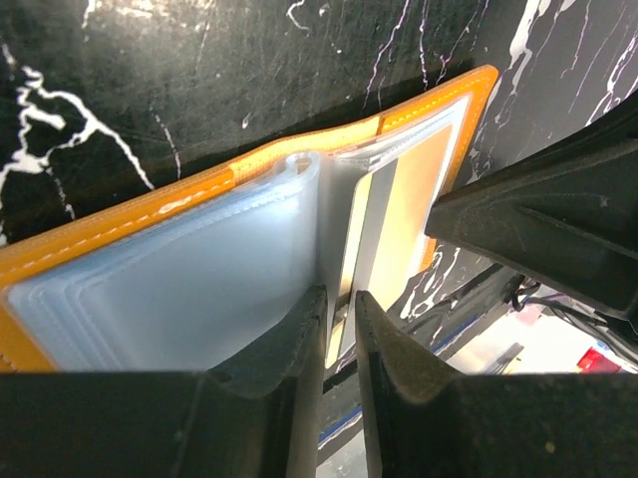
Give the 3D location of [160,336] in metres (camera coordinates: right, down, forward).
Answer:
(-0.038, 0.024, 0.106)

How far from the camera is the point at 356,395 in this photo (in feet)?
0.994

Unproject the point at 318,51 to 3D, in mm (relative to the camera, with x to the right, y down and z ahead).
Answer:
(0, -42, 97)

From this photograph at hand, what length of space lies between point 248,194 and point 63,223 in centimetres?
3.8

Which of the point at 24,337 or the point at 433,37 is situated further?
the point at 433,37

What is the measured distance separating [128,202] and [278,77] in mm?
41

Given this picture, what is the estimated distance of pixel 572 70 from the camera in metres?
0.196

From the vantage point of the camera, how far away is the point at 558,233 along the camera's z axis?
0.156 metres

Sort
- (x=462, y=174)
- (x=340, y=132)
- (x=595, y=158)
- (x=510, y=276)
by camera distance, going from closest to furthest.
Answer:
(x=340, y=132)
(x=595, y=158)
(x=462, y=174)
(x=510, y=276)

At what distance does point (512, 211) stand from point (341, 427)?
222mm

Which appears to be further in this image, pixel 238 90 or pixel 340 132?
pixel 340 132

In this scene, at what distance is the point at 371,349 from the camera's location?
8.9 cm

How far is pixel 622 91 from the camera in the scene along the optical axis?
0.270m

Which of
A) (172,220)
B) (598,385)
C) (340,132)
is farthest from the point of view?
(340,132)

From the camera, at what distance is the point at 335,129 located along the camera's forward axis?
11.4 cm

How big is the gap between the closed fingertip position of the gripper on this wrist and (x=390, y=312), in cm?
9.5

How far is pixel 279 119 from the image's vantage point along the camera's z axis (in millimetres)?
102

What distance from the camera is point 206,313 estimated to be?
0.114 m

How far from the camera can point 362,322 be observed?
0.107 metres

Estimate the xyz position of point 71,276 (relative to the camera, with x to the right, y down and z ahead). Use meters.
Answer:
(-0.047, 0.007, 0.084)

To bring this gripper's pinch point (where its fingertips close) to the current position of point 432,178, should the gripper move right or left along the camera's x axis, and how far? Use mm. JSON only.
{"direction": "right", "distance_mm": 34}

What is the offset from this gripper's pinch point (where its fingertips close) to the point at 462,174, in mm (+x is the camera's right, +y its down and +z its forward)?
(56, -48, 38)

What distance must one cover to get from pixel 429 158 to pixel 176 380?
0.125 meters

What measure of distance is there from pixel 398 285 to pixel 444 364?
4.25 inches

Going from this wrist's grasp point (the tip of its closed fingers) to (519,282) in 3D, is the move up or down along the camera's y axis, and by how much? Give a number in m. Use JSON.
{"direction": "down", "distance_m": 0.026}

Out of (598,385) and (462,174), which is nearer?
(598,385)

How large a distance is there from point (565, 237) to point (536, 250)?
0.45 inches
